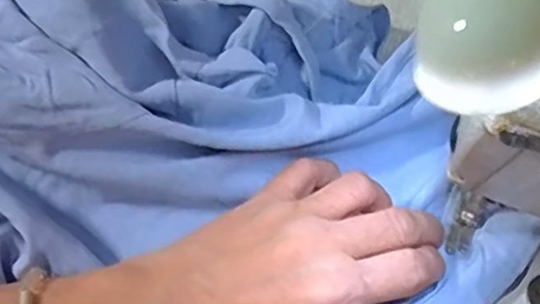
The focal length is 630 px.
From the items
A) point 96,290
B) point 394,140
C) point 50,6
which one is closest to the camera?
point 96,290

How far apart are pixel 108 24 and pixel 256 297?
0.457ft

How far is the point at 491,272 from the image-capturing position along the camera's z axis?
291 millimetres

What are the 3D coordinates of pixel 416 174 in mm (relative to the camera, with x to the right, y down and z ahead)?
(75, 11, 328)

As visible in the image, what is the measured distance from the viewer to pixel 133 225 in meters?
0.315

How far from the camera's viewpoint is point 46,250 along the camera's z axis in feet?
0.930

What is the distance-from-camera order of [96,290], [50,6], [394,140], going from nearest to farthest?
[96,290] → [50,6] → [394,140]

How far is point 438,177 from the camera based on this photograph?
326 millimetres

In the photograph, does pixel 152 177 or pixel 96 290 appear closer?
pixel 96 290

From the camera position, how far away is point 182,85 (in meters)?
0.295

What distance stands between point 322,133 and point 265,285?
0.263 feet

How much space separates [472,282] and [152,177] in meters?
0.154

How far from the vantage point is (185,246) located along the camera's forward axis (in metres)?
0.278

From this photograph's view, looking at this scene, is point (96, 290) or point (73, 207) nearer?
point (96, 290)

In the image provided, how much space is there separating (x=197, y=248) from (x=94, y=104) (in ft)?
0.259

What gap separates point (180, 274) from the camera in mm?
263

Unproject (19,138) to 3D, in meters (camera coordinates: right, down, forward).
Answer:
(-0.114, -0.006, 0.285)

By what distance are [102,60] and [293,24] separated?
9.7 cm

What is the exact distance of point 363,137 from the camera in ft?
1.053

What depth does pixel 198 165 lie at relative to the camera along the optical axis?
300 mm

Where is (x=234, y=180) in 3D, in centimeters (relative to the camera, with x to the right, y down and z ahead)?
(-1.7, 1.4, 30.6)

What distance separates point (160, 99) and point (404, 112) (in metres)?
0.123

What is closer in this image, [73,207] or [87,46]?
[87,46]
